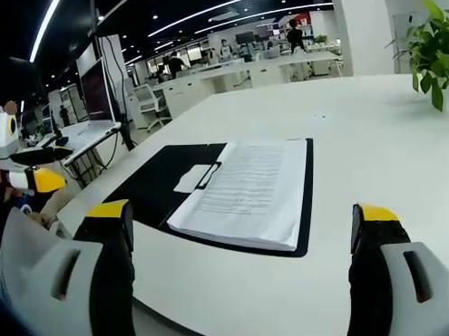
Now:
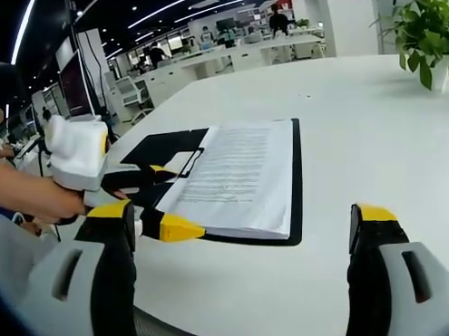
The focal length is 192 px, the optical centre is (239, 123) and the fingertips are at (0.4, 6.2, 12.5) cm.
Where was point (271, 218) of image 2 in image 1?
[281, 231]
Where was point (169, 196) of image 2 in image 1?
[186, 205]
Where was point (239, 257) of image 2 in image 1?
[248, 265]
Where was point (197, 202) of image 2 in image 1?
[212, 212]
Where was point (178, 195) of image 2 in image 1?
[194, 205]
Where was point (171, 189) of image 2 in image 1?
[188, 199]
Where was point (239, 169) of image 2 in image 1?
[253, 185]
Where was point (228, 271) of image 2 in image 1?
[237, 276]
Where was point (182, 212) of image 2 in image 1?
[198, 221]
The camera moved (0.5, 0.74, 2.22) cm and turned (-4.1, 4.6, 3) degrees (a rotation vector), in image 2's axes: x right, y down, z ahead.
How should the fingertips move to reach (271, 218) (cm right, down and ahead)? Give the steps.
Match in image 1: (281, 231)
Lens distortion: too large to triangulate
Depth by eye ≈ 22.0 cm
Right of the camera ≈ 4.1 cm
Down from the camera ≈ 12.2 cm
From the fingertips = (right, down, depth) − fingertips = (4.1, 12.2, 22.0) − (0.4, 6.2, 12.5) = (3.7, 6.0, 9.5) cm
Would the fingertips close on that exact spot? no
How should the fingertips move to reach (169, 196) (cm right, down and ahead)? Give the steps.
Match in image 1: (186, 205)
Lens distortion: too large to triangulate
Depth by eye ≈ 30.6 cm
Right of the camera ≈ -12.4 cm
Down from the camera ≈ 12.9 cm
From the fingertips = (right, down, depth) − fingertips = (-12.4, 12.9, 30.6) − (0.4, 6.2, 12.5) = (-12.8, 6.7, 18.1) cm
Would the fingertips close on that exact spot? no
